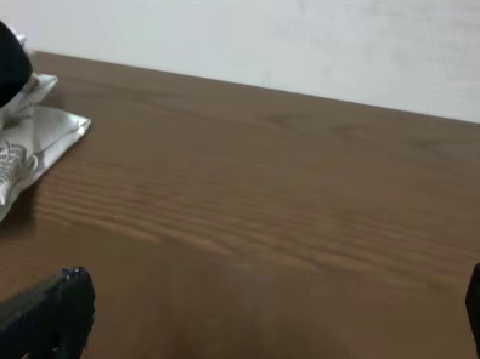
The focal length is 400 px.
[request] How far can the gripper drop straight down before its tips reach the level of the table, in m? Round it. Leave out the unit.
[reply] 0.17
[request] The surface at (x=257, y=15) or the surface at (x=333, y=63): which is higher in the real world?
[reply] surface at (x=257, y=15)
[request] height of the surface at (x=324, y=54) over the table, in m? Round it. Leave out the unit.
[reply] 0.07
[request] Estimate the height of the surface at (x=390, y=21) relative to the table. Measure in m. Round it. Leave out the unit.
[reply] 0.13
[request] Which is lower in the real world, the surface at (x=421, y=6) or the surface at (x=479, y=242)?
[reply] surface at (x=479, y=242)
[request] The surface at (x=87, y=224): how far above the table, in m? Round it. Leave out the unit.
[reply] 0.00
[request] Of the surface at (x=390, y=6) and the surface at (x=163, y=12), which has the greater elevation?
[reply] surface at (x=390, y=6)
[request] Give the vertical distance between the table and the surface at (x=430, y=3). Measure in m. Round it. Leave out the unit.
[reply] 0.16
